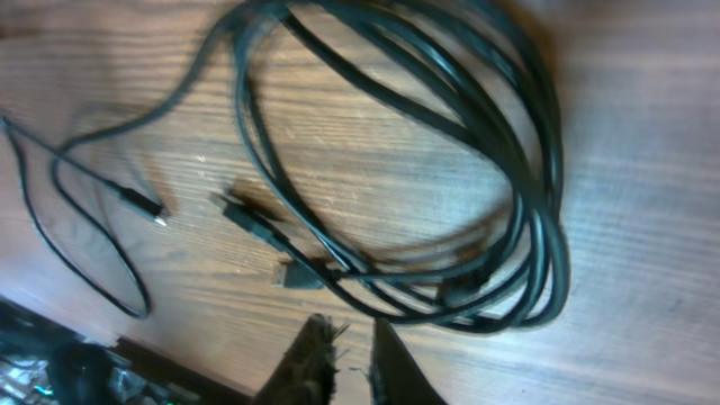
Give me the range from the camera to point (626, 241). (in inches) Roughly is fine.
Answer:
5 in.
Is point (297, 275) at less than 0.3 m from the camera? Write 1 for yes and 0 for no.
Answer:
1
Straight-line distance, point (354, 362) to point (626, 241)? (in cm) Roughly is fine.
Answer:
18 cm.
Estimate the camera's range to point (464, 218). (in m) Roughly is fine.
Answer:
0.14 m.
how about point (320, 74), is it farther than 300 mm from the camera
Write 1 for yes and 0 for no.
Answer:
0
